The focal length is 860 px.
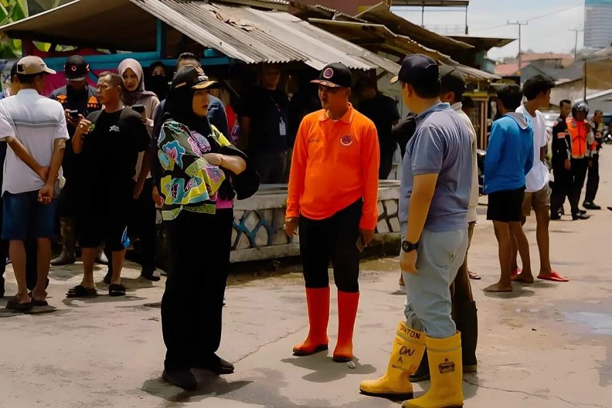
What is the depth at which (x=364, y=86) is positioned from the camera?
1182 cm

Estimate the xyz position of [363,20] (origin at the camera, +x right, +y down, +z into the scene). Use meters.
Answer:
(1.02, -3.27, 15.27)

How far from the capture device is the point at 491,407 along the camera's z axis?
16.0 feet

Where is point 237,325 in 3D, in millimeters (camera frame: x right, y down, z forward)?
(-528, 938, 6633)

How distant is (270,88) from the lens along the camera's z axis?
10.3 m

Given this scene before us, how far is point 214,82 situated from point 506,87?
3905mm

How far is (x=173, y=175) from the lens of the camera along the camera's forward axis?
505 cm

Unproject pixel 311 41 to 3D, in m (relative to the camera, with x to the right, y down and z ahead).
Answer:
(0.07, -2.17, 11.45)

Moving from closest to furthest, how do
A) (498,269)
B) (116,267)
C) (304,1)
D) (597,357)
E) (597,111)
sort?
1. (597,357)
2. (116,267)
3. (498,269)
4. (597,111)
5. (304,1)

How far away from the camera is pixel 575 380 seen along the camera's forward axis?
17.8 ft

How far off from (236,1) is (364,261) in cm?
448

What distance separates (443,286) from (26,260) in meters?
3.91

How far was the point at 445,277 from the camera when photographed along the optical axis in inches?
181

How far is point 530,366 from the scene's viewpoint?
572 centimetres

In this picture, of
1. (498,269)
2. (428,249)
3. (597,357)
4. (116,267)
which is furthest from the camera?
(498,269)

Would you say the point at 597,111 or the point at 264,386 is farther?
the point at 597,111

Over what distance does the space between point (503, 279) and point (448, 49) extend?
11.2 meters

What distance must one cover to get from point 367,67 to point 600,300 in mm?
4208

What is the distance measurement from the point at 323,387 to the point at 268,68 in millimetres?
5714

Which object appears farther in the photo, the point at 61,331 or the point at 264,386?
the point at 61,331

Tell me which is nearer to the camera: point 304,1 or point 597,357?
point 597,357

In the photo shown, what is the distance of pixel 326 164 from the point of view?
565 centimetres

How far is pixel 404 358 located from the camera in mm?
4934
